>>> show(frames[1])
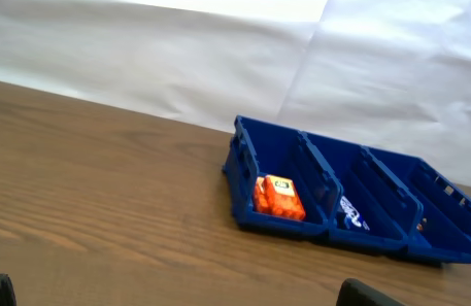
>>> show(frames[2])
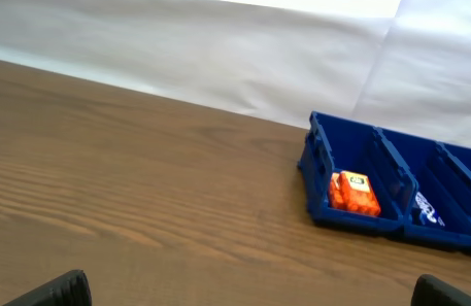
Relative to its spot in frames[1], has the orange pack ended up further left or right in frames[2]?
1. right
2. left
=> 1. right
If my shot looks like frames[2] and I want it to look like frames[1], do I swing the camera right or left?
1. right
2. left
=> 1. right
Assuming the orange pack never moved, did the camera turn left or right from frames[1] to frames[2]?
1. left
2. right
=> 1. left
